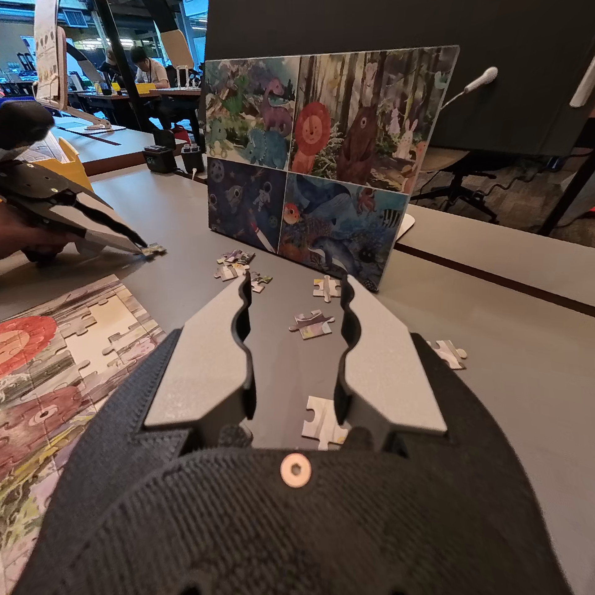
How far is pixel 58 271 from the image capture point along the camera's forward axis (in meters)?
0.348

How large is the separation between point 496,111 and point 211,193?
1.179 ft

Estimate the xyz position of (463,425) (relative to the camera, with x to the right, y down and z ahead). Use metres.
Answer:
(0.041, 0.032, 0.062)

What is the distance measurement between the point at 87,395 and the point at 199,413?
21.9 centimetres

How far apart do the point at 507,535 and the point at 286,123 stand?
14.01 inches

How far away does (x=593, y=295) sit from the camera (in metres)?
0.290

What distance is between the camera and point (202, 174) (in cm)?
66.5

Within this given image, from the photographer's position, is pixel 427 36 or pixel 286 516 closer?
pixel 286 516

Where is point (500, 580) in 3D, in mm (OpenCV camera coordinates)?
(31, 43, 38)

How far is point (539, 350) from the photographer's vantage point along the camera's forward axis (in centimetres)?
23.7

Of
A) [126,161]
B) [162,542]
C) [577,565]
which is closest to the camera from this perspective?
[162,542]

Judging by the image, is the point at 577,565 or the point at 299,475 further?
the point at 577,565

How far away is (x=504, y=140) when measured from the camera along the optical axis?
0.223 meters

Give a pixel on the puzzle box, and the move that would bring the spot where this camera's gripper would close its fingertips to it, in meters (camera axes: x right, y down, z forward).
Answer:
[322, 154], offset (0.028, -0.147, 0.131)

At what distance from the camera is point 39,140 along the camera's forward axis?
0.285 m

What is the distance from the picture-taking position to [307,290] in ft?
1.014

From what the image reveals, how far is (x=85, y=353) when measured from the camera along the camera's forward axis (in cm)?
24.5

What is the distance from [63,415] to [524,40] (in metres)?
0.476
